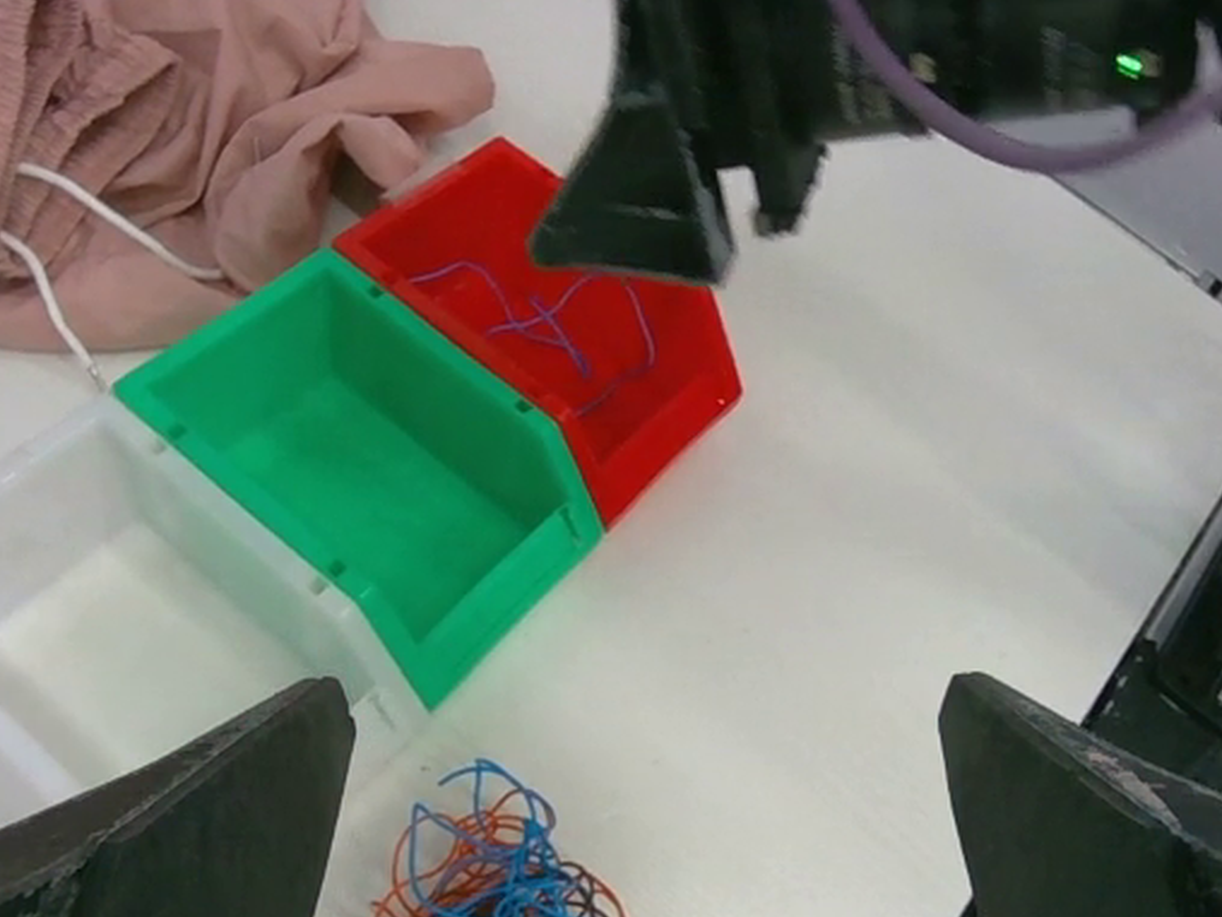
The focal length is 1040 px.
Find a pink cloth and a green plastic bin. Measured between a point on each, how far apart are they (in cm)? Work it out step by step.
Pink cloth: at (184, 87), depth ≈ 54.1 cm
Green plastic bin: at (374, 446), depth ≈ 52.0 cm
Difference in the image plane ≈ 21.8 cm
Depth difference = 54.1 − 52.0 = 2.1 cm
Total distance = √(difference in the image plane² + depth difference²) = √(21.8² + 2.1²) = 21.9 cm
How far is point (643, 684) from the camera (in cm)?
49.5
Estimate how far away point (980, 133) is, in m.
0.283
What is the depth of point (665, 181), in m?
0.331
